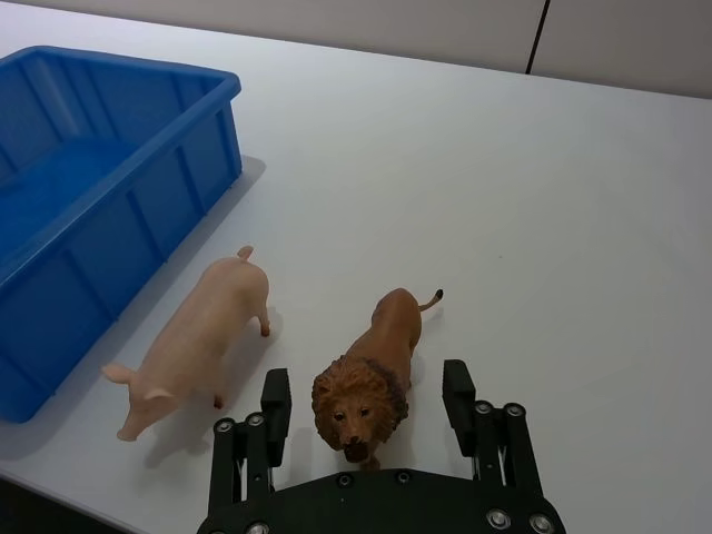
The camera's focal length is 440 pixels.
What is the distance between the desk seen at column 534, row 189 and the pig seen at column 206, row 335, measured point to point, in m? 0.252 metres
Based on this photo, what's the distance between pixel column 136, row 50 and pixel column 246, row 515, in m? 0.552 metres
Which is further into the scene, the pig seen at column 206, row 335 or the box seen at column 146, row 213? the box
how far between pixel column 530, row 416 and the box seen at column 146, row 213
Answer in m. 0.230 metres
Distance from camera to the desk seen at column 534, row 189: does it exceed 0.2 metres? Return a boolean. true
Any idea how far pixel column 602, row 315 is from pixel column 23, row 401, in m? 0.297 metres
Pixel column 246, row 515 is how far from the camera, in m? 0.103 metres
